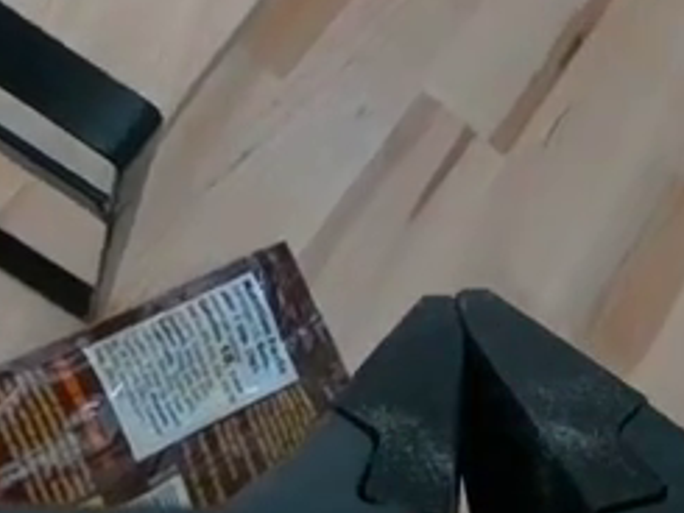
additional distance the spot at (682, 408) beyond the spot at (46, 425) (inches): 3.0
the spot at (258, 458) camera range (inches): 11.9
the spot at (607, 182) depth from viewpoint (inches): 14.4
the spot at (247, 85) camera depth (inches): 13.0
